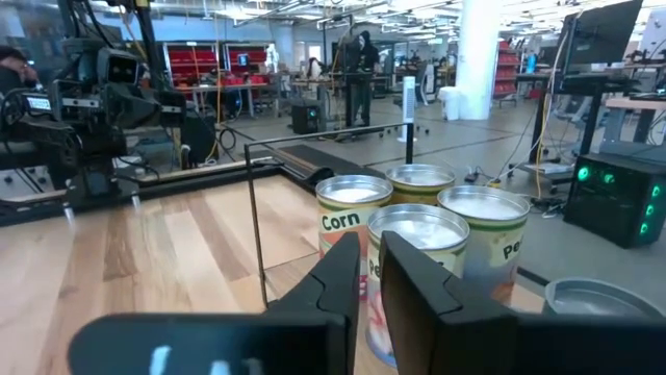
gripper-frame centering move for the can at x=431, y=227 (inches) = right 2.0; down 1.8
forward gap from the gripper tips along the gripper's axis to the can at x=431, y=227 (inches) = 4.3
